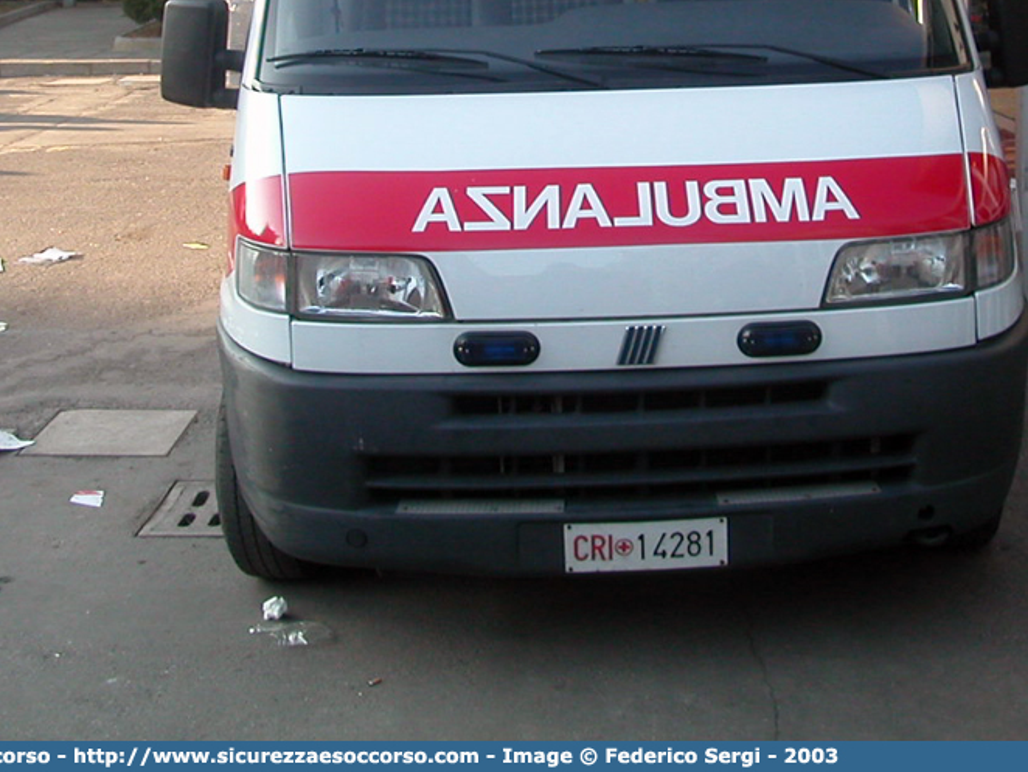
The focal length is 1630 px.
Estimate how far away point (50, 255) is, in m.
9.188
